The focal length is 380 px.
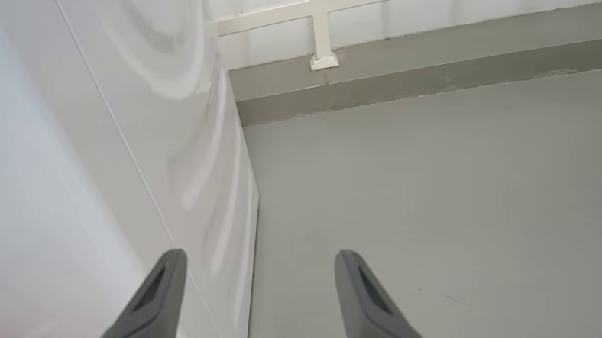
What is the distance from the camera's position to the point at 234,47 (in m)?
1.051

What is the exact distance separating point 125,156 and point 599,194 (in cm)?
68.1

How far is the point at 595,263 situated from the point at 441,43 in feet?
2.129

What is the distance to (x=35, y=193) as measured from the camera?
0.194 m

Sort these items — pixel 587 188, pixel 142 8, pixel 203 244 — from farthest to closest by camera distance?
1. pixel 587 188
2. pixel 203 244
3. pixel 142 8

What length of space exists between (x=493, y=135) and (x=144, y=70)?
69.7cm

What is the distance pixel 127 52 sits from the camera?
251 mm

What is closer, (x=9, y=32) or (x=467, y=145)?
(x=9, y=32)

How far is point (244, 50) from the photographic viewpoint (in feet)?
3.468

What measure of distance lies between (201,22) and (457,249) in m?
0.471

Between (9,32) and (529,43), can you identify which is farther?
(529,43)

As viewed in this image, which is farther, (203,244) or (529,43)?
(529,43)

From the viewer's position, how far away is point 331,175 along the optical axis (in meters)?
0.763

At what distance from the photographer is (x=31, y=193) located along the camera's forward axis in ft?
0.635

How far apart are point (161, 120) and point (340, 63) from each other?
800 millimetres

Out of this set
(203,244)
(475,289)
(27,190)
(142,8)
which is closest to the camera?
(27,190)

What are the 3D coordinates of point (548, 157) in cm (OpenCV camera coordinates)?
(42.3, -1.8, 70.4)

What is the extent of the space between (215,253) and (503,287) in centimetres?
37.6

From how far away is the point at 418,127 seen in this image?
849 mm

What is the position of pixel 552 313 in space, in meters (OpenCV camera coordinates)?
(0.299, 0.174, 0.470)

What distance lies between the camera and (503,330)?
46.1cm

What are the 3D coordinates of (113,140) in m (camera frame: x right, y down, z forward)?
(-0.115, -0.018, 0.220)

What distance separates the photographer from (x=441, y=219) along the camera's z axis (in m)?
0.624
